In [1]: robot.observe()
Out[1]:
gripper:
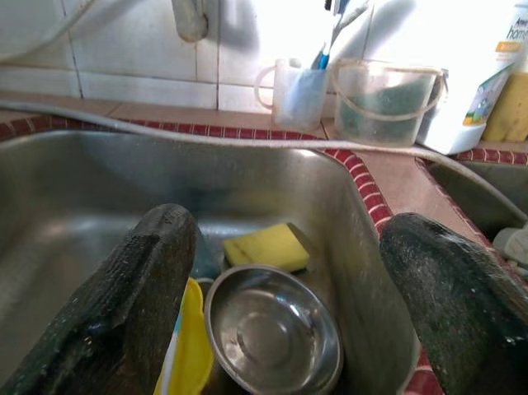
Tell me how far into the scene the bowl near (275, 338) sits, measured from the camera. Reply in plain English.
Relative to the camera, the bowl near (275, 338) sits at a depth of 0.345 meters.

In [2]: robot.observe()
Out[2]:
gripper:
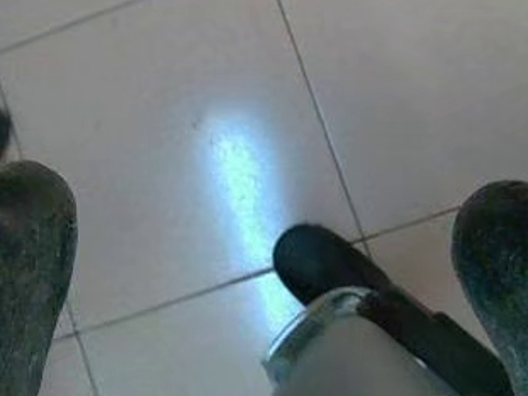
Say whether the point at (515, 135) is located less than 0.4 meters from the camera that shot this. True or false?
false

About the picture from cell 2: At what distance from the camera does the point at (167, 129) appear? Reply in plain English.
In camera coordinates, the point at (167, 129) has a depth of 0.674 meters.

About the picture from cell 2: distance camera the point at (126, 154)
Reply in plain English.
The scene depth at the point at (126, 154) is 0.679 meters.

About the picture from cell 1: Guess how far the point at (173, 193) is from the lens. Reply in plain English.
Judging by eye, the point at (173, 193) is 0.439 meters from the camera.

